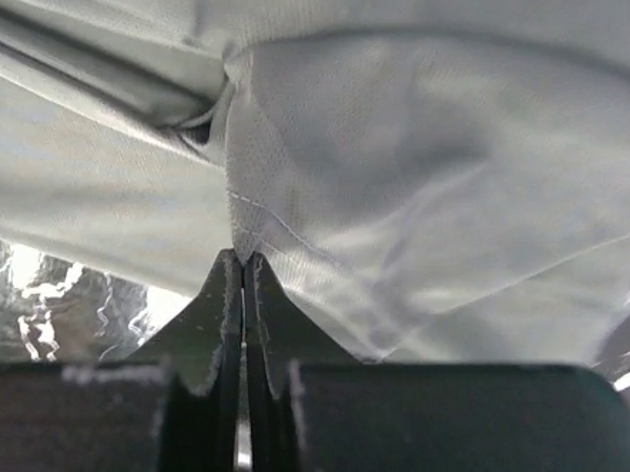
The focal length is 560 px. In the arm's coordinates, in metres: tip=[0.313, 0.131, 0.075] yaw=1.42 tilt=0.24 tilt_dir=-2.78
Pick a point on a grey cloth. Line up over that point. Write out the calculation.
Grey cloth: at (394, 64)
Where the gripper would land: (258, 175)
Gap right in the image ≈ 0.041 m
Gap up in the image ≈ 0.030 m
Image right, in the arm's axes = (cos(yaw), sin(yaw)) = (cos(1.42), sin(1.42)) = (0.150, 0.989)
Image up, in the arm's axes = (-sin(yaw), cos(yaw)) = (-0.989, 0.150)
Move = gap right * image right + gap up * image up = 0.041 * (0.150, 0.989) + 0.030 * (-0.989, 0.150) = (-0.024, 0.045) m
New position = tip + move = (0.313, 0.131) + (-0.024, 0.045) = (0.289, 0.176) m
Distance to move = sqrt((-0.024)^2 + 0.045^2) = 0.051 m
Lined up before moving (within 0.02 m)? 0.051 >= 0.02, so no
